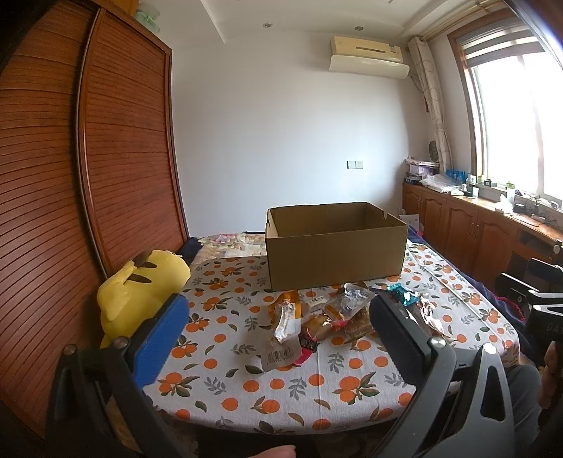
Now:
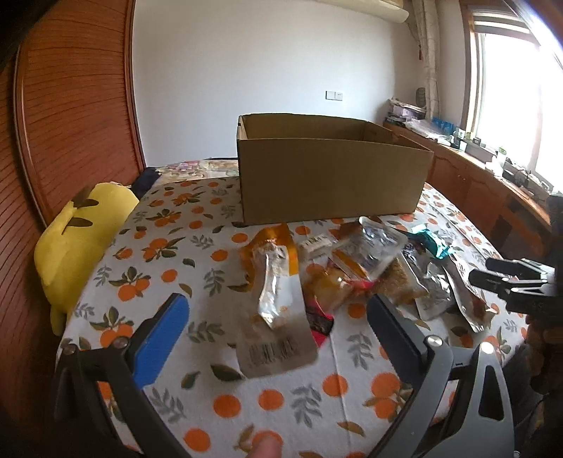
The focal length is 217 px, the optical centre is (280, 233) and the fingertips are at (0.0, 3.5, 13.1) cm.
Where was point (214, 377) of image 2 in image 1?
[246, 371]
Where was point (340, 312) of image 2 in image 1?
[326, 341]
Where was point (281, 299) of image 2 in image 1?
[288, 330]
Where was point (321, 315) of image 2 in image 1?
[310, 339]
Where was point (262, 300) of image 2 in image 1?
[277, 330]
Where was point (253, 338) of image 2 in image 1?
[270, 349]
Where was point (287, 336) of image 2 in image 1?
[288, 346]
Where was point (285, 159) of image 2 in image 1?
[297, 250]
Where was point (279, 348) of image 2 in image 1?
[284, 353]
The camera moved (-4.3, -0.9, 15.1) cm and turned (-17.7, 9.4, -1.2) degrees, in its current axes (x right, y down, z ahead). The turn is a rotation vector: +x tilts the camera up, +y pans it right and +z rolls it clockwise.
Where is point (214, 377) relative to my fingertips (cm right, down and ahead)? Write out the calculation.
In image 1: (246, 371)
Lens distortion: too large to triangulate
Depth by eye ≈ 14.1 cm
Right of the camera ≈ -5.3 cm
Down from the camera ≈ 11.6 cm
Offset = (right, down, depth) - fingertips = (-5.3, 11.6, 14.1) - (0.0, 3.5, 13.1) = (-5.3, 8.1, 1.0) cm
Between the fingers? no
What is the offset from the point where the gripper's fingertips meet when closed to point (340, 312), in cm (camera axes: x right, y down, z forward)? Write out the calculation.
In image 1: (326, 341)
Lens distortion: significant, but it mostly cancels in the depth
With the camera's turn undone = (326, 341) rotated by (17.7, -9.4, 1.2) degrees = (286, 266)
Shift in x = 286 - 340 = -54 px
Pixels from centre = 286 - 280 = 6 px
Depth = (focal length · move right - pixels from centre · move ahead) / shift = (217 · (-4.3) - 6 · 15.1) / (-54) = (-933.1 - 90.6) / (-54) = -1023.7 / (-54) = 19.0 cm
Right of the camera ≈ 5.7 cm
Down from the camera ≈ 7.4 cm
Offset = (right, down, depth) - fingertips = (5.7, 7.4, 19.0) - (0.0, 3.5, 13.1) = (5.7, 3.9, 5.9) cm
Between the fingers? no
